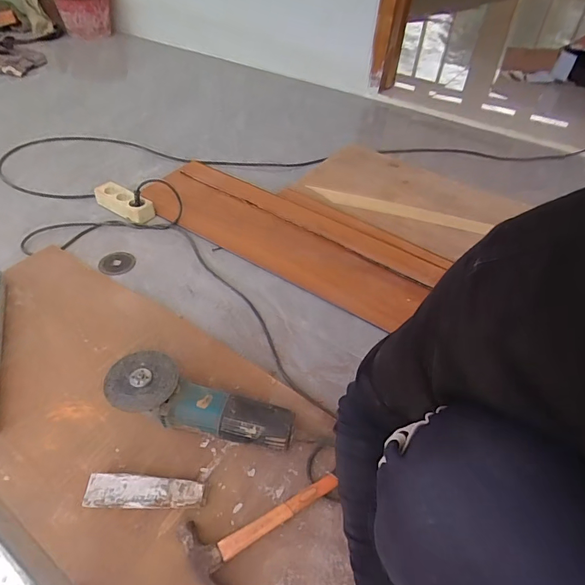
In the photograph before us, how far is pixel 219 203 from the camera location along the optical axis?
1.058 metres

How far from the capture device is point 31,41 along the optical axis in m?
2.119

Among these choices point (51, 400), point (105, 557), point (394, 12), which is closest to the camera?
point (105, 557)

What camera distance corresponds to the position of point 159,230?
38.70 inches

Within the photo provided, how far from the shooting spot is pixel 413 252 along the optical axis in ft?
3.060

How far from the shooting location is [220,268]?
899 mm

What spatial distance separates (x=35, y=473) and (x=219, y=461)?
0.813 ft

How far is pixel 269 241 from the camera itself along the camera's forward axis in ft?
3.092

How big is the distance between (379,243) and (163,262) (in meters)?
0.490

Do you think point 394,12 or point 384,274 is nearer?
point 384,274

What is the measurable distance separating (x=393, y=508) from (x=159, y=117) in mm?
1499

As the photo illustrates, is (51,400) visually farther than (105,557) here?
Yes

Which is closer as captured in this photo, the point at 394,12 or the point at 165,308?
the point at 165,308

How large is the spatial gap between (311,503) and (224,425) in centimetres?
15.7

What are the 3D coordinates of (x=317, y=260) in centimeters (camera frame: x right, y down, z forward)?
(5.4, -7.0, 89.9)

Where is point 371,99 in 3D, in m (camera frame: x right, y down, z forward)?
(0.330, -0.803, 1.700)

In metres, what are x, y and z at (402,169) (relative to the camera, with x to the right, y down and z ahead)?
(0.326, -0.364, 1.213)

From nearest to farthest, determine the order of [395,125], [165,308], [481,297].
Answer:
[481,297] → [165,308] → [395,125]

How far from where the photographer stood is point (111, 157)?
122.8 cm

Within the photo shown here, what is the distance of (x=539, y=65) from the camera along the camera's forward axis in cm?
197.6

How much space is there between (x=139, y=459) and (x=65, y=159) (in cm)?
101.9

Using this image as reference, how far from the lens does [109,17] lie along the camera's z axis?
208.6cm

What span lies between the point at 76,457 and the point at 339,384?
0.413 m
